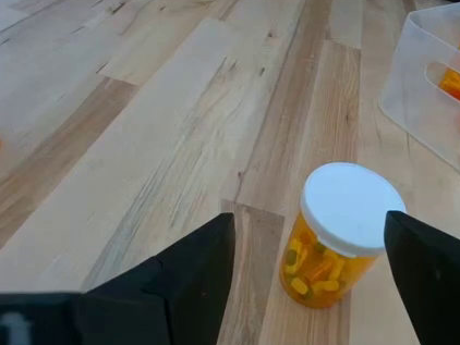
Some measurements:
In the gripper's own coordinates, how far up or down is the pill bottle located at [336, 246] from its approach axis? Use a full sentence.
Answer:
In the gripper's own frame, the vertical correction needed to align with the pill bottle located at [336, 246] is 2.4 centimeters down.
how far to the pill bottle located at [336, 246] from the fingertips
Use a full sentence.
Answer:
The straight-line distance between the gripper tips and the pill bottle located at [336, 246] is 3.8 centimeters.
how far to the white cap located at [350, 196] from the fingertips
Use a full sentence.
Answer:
The straight-line distance between the gripper tips and the white cap located at [350, 196] is 5.0 centimeters.
